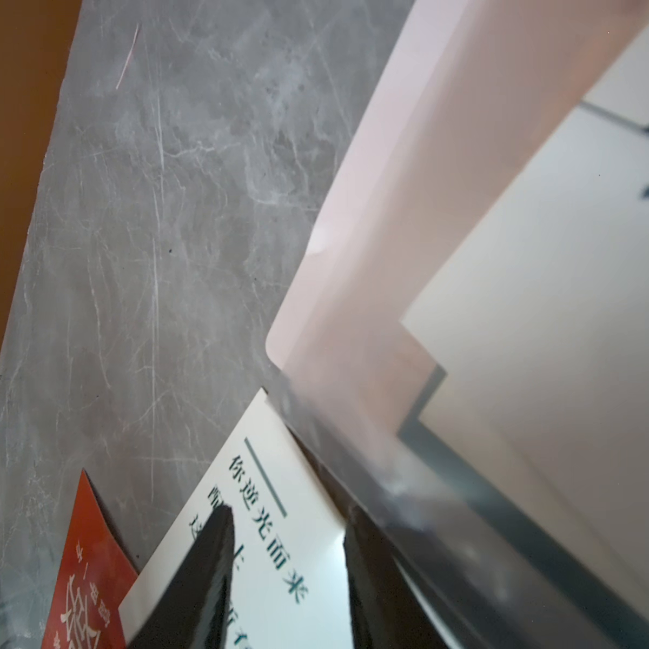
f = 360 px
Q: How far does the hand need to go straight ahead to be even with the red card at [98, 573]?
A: 5.4 centimeters.
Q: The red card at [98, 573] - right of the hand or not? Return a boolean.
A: False
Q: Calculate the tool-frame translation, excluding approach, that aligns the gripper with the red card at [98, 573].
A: 10.2 centimeters left / 11.4 centimeters down.
